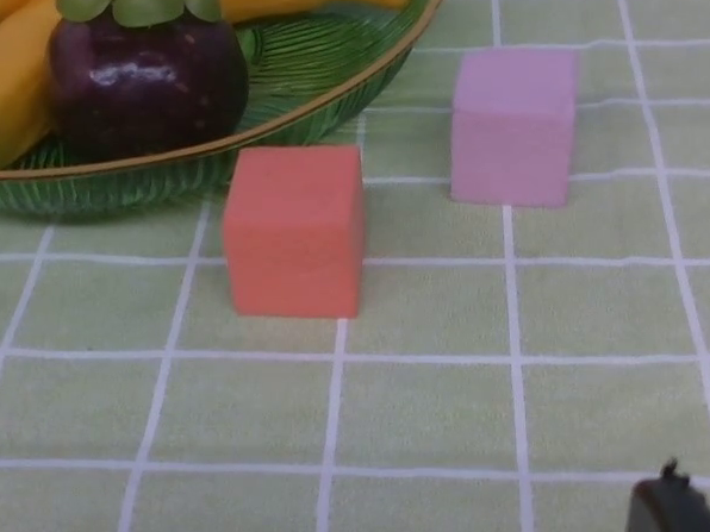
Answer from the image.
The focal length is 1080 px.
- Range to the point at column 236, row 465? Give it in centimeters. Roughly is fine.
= 26
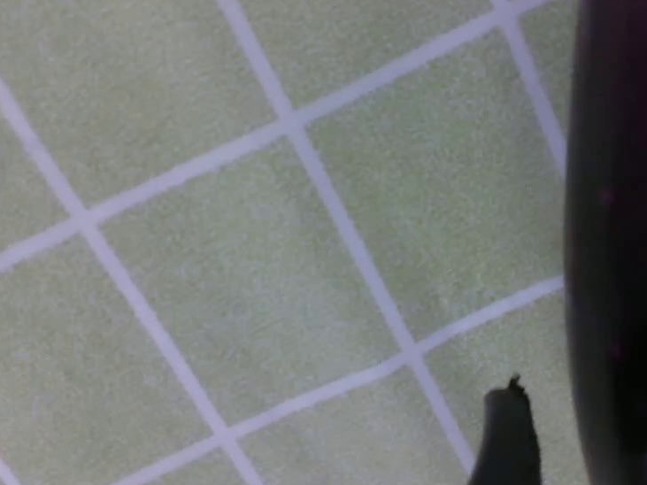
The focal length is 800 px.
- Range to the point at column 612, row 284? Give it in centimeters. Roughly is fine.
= 10
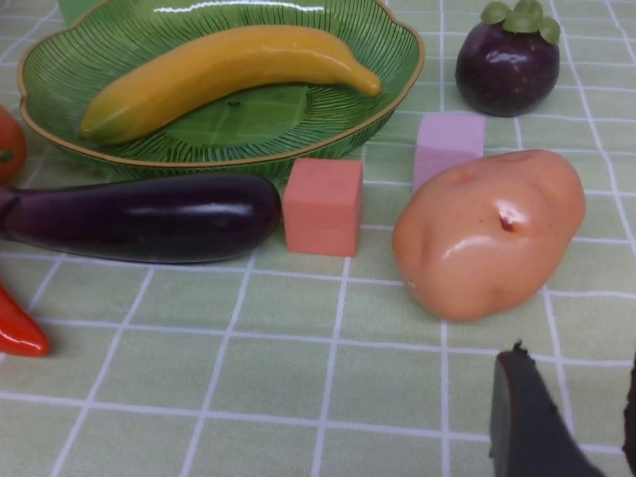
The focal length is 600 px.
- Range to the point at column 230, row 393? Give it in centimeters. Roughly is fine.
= 24
